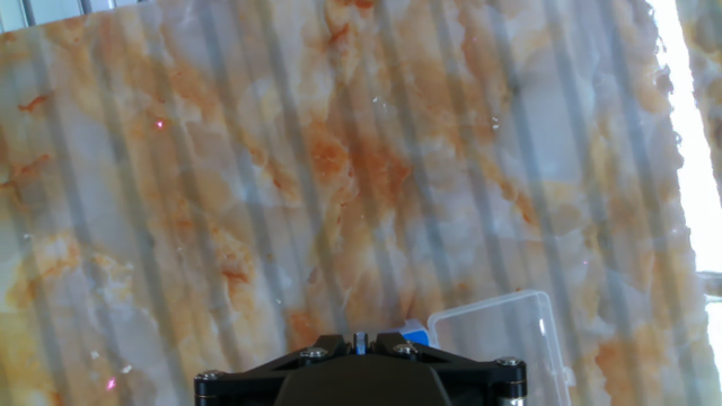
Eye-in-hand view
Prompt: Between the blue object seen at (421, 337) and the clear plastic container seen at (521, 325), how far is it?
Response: approx. 8.5 cm

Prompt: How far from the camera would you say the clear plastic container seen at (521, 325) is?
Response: approx. 37.2 cm

